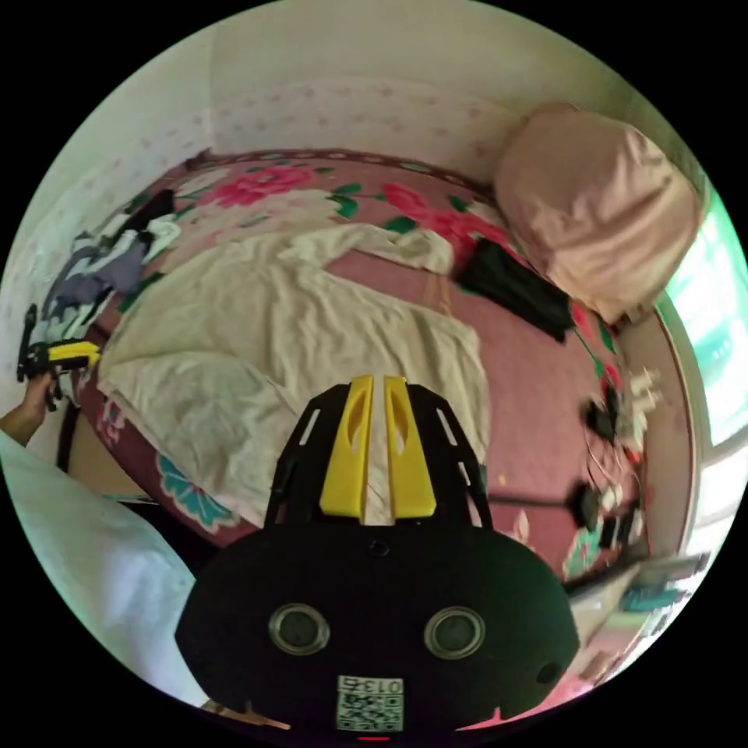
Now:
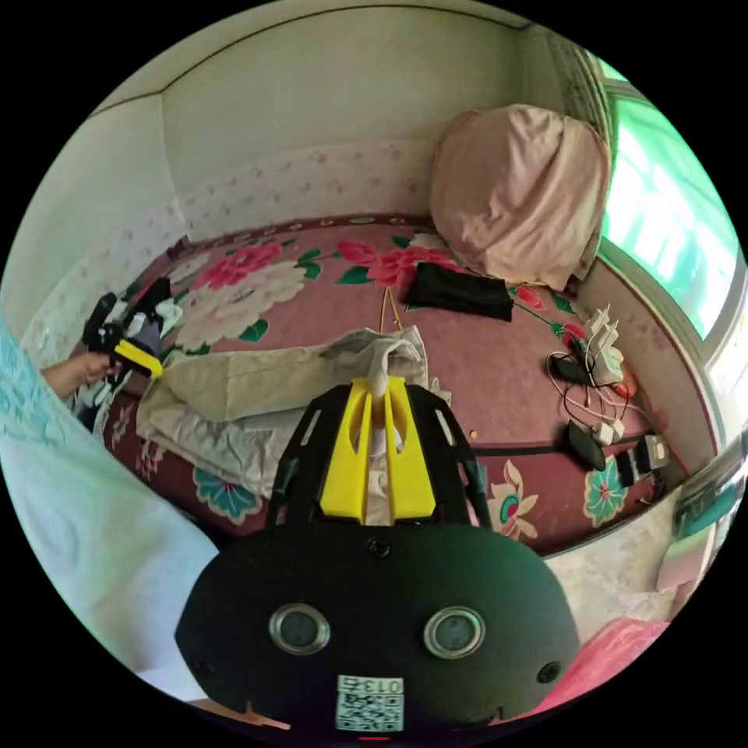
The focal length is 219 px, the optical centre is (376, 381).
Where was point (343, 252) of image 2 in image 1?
[388, 196]
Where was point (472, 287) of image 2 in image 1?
[536, 291]
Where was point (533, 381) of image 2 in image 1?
[568, 425]
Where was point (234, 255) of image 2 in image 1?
[256, 173]
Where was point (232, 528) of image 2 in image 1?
[207, 535]
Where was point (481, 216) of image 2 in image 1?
[559, 212]
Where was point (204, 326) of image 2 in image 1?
[199, 250]
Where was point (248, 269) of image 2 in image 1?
[268, 190]
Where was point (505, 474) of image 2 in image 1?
[517, 526]
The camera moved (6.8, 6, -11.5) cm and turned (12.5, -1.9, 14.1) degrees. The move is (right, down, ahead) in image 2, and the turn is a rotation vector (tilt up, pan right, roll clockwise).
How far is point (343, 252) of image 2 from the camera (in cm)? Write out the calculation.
In image 1: (388, 196)
Lens distortion: too large to triangulate
Depth by eye ~ 85.5 cm
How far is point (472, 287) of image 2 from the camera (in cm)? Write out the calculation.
In image 1: (536, 291)
Lens distortion: too large to triangulate
Depth by eye ~ 58.1 cm
